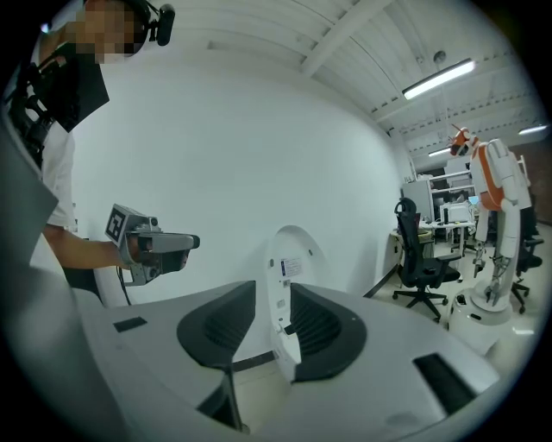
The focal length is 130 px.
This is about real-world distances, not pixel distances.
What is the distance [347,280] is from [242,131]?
4.707 feet

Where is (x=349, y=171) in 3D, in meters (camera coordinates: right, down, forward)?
(0.763, -0.463, 1.131)

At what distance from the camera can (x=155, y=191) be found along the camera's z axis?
517 mm

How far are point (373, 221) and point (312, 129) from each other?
1151 mm

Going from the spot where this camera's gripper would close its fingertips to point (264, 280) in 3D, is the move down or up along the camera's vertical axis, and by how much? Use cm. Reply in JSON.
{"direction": "down", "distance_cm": 31.4}

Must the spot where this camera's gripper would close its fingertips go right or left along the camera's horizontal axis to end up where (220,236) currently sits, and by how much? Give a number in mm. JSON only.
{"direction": "left", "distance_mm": 260}

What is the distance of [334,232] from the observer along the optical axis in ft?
3.173

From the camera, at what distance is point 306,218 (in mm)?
867

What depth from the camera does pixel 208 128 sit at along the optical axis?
25.26 inches

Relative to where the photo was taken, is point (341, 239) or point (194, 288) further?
point (341, 239)

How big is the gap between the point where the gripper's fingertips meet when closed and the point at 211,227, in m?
0.601

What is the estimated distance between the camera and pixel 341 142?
3.724 ft

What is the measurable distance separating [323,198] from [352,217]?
1.289 feet

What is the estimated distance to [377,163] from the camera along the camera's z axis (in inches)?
57.83

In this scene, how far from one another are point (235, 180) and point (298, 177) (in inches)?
17.07

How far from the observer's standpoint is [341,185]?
105.5cm

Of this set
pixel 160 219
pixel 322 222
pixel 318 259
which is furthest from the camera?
pixel 322 222

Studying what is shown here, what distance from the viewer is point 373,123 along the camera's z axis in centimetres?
167.0

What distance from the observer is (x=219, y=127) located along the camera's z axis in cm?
67.0

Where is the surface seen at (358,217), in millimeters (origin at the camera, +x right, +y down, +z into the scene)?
(832, -13, 1124)

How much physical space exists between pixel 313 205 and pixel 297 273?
471 mm

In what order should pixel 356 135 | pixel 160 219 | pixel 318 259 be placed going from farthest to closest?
pixel 356 135
pixel 318 259
pixel 160 219

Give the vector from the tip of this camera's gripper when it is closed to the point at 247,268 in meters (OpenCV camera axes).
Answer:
(-0.127, 0.226, 0.580)

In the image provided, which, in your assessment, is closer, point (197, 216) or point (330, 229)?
point (197, 216)

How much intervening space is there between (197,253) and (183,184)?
14.14 inches

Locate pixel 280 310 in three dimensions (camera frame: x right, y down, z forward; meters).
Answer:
(0.047, 0.501, 0.624)

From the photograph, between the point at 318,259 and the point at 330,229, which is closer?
the point at 318,259
